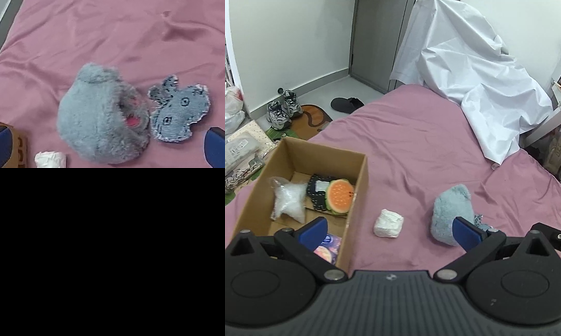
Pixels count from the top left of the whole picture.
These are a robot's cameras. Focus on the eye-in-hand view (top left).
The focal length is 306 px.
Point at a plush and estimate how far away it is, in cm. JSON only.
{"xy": [99, 117], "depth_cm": 26.2}
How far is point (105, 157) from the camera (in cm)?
26.5
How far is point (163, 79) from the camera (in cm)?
31.8
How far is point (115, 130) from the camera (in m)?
0.26
